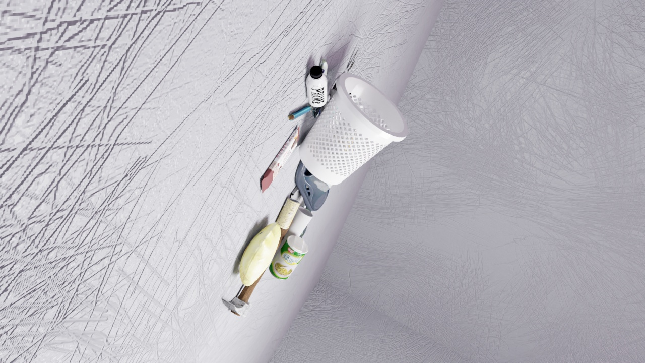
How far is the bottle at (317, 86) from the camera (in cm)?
91.9
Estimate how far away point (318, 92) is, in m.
1.002
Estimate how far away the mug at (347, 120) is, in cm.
130.6
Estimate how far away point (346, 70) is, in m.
1.174
